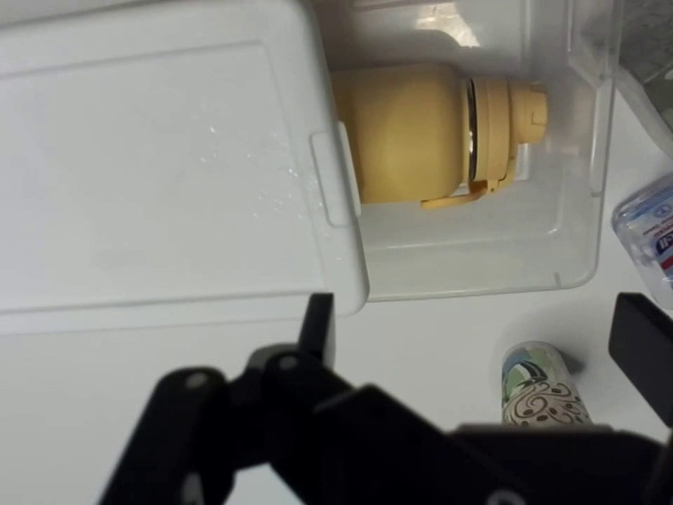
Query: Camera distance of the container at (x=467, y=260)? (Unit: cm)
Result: 42 cm
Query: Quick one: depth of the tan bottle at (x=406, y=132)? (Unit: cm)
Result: 31 cm
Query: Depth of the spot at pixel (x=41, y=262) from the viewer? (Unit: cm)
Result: 36 cm
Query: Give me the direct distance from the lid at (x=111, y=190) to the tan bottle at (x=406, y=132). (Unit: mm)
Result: 181 mm
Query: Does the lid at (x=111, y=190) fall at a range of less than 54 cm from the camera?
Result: Yes
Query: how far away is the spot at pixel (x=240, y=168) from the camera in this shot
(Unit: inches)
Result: 12 in
